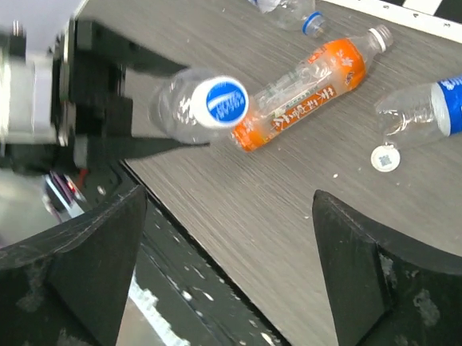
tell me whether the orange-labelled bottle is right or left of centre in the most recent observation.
right
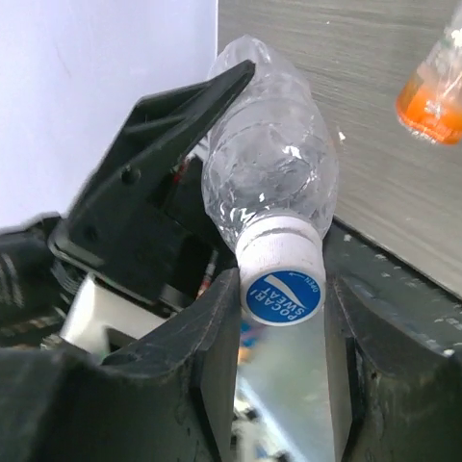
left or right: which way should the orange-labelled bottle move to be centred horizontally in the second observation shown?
left
